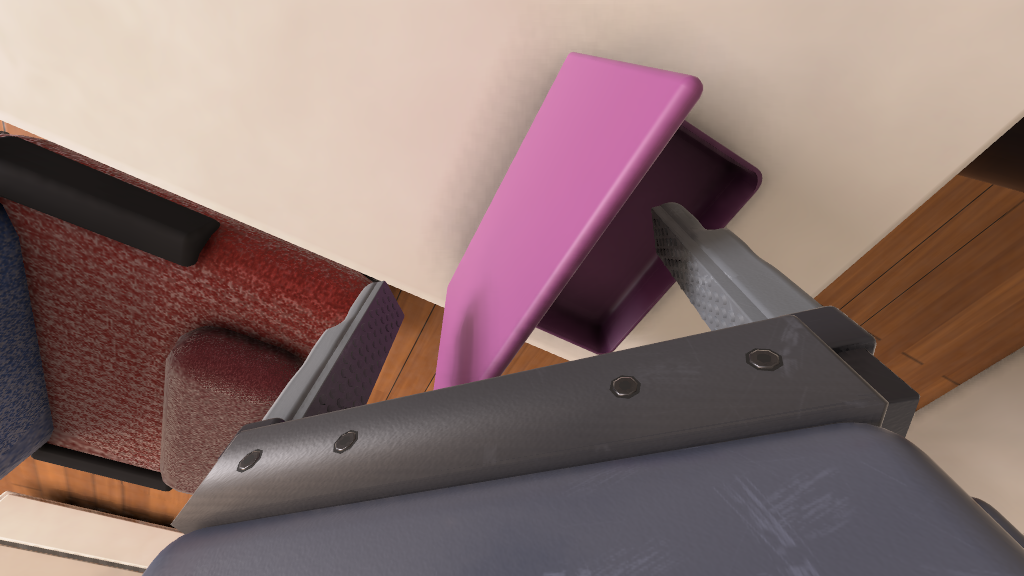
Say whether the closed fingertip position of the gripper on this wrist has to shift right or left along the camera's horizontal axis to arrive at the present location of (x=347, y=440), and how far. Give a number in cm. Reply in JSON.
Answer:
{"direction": "left", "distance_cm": 3.2}

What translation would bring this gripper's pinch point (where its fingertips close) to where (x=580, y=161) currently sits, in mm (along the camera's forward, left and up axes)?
(-41, -19, 30)

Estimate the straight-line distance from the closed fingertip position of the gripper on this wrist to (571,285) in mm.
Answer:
148

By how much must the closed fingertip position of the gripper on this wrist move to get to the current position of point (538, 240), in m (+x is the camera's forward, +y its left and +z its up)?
(-0.033, -0.007, 0.007)

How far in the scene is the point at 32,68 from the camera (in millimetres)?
224

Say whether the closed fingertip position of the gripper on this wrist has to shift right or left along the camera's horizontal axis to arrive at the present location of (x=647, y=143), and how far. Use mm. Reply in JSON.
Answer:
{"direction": "right", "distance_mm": 29}

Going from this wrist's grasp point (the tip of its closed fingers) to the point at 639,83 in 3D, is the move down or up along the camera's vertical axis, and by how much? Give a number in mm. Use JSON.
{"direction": "up", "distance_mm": 44}

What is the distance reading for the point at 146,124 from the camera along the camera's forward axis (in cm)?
24.0

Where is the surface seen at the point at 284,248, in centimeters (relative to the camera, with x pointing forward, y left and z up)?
(50.7, 30.8, 5.4)

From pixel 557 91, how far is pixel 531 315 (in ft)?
0.392

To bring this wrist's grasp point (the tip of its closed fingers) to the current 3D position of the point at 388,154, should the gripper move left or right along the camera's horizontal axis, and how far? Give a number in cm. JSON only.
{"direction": "left", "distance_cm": 8.4}

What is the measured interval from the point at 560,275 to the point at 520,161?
10.8 cm

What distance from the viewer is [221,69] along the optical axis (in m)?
0.223

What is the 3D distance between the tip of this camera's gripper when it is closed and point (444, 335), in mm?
70

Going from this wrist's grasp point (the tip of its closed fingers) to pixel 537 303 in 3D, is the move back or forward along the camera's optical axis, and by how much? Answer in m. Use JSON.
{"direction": "back", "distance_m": 0.048}

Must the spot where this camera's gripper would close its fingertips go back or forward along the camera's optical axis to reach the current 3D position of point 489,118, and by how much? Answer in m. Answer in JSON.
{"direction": "forward", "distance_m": 0.080}

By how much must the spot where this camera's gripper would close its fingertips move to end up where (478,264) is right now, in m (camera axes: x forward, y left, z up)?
(0.035, 0.019, 0.003)

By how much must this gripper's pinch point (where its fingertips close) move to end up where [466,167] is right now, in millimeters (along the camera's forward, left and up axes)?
(96, 33, 72)

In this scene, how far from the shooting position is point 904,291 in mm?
1212

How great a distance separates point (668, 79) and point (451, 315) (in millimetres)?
152
